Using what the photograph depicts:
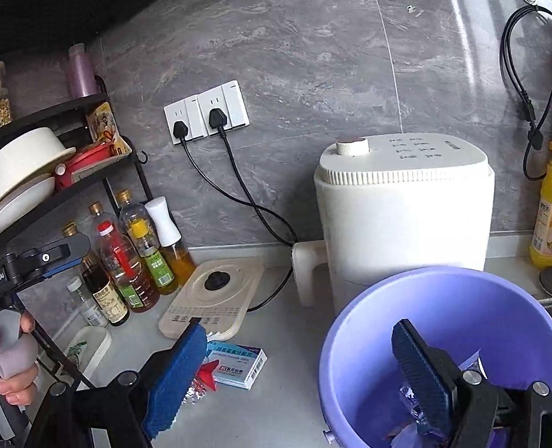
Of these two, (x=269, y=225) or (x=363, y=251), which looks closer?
(x=363, y=251)

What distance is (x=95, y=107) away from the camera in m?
0.499

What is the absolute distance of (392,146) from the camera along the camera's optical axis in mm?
294

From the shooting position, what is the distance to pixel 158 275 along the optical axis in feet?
1.871

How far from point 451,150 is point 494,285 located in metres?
0.149

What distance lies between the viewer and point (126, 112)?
52.8cm

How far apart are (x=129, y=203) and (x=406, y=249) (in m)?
0.574

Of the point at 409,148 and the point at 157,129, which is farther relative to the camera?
the point at 157,129

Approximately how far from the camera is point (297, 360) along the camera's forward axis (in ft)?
1.163

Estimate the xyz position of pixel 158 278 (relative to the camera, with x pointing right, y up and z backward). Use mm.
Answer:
(-270, -118, -572)

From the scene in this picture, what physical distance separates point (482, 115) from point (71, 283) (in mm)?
868

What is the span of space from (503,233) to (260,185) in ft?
1.626

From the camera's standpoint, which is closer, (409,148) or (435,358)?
(435,358)

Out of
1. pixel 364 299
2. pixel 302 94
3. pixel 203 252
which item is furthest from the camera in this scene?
pixel 203 252

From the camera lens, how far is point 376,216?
0.757 ft

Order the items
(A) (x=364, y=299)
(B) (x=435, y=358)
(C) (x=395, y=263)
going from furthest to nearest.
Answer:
(C) (x=395, y=263) > (A) (x=364, y=299) > (B) (x=435, y=358)

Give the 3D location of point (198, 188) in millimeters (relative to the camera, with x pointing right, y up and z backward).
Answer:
(-167, 78, -569)

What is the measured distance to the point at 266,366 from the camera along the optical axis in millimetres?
358

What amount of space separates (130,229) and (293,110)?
1.349ft

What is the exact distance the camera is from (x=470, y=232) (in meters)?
0.213

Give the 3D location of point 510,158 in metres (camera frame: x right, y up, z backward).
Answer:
(0.404, 0.128, -0.336)

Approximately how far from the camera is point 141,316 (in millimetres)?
536

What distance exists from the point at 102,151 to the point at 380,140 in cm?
51.9
